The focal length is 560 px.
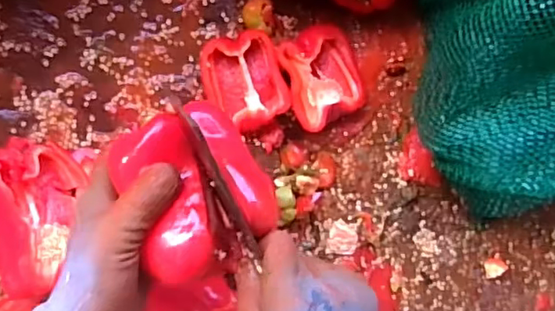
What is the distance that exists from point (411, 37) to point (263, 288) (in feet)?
1.144

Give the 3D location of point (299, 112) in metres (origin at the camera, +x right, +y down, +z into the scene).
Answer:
(0.021, -0.041, 0.532)

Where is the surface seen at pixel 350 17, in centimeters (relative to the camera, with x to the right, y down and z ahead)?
(7.6, -14.3, 58.7)

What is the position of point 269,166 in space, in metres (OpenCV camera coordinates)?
(-0.008, 0.010, 0.550)

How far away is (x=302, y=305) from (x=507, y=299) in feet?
1.221

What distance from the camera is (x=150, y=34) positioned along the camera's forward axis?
530 mm

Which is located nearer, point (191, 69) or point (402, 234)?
point (191, 69)

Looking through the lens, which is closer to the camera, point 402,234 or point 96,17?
point 96,17

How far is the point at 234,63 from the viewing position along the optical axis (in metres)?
0.531

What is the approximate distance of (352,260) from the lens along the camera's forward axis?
1.905ft

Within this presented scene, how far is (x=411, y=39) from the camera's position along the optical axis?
59.2 centimetres

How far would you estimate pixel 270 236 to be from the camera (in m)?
0.358

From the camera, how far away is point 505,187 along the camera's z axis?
51.5cm

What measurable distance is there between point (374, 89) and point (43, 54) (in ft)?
1.069

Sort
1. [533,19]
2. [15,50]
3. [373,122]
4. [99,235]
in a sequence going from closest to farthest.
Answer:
[99,235] → [533,19] → [15,50] → [373,122]

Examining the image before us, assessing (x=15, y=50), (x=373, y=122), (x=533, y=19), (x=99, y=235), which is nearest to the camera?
(x=99, y=235)

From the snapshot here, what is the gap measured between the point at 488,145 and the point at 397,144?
105mm

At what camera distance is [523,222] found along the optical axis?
624mm

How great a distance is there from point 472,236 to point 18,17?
505 mm

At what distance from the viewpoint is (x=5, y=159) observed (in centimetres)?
42.0

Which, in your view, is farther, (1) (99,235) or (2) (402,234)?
(2) (402,234)

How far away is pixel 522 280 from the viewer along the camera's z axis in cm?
62.5

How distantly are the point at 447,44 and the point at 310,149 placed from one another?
16.6cm
